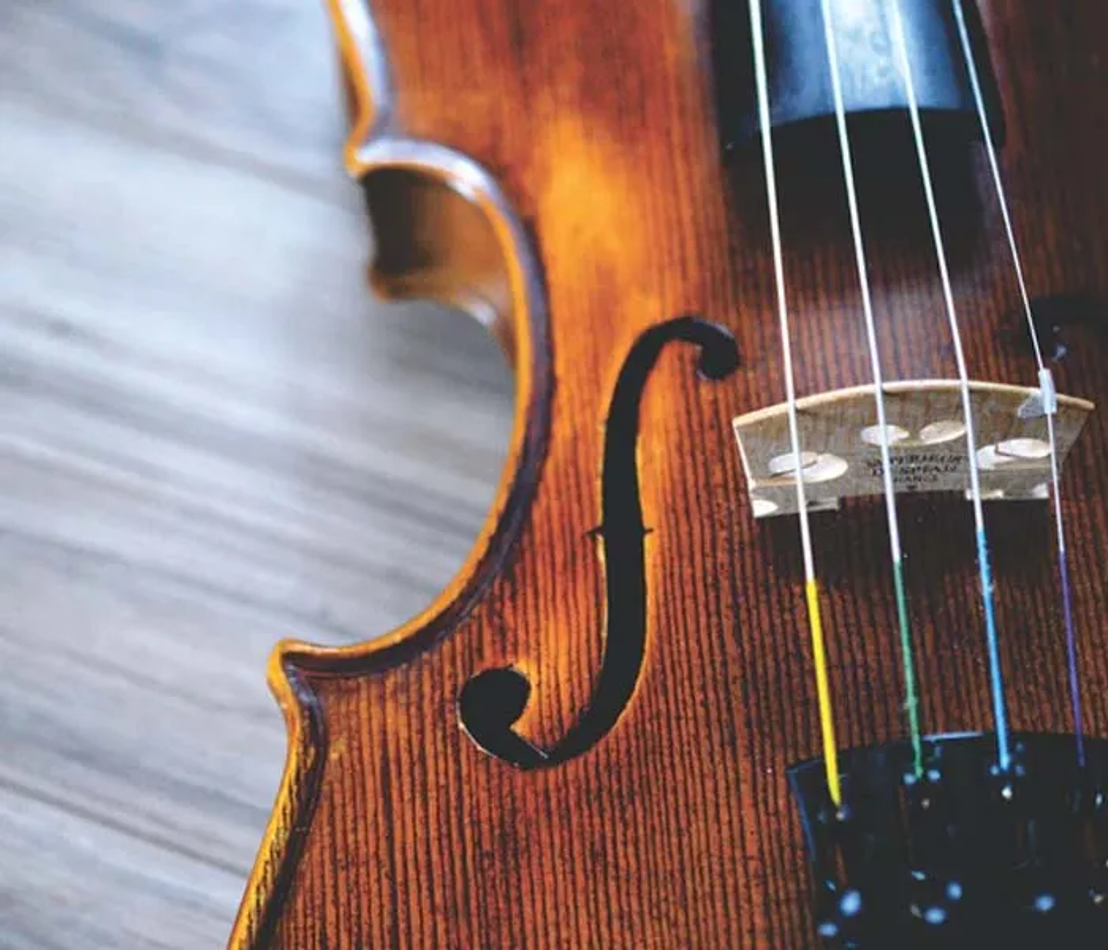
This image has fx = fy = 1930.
ok so the f-hole at x=619, y=561 or the violin bridge at x=910, y=444, which is the big one
f-hole

Next, the distance between the f-hole at x=619, y=561 and the violin bridge at x=910, y=444. Give it in cm.
4

